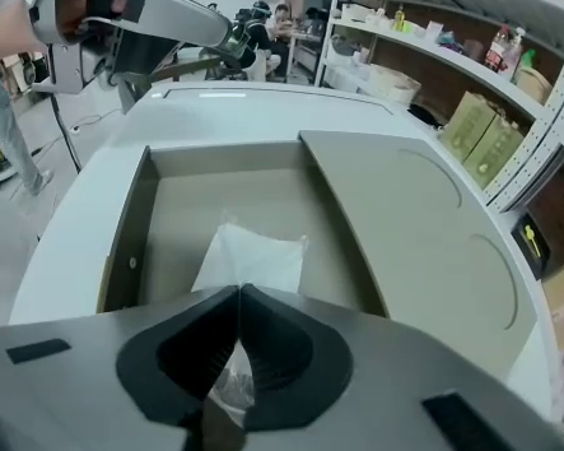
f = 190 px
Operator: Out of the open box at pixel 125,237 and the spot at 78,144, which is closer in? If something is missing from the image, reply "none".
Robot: the open box at pixel 125,237
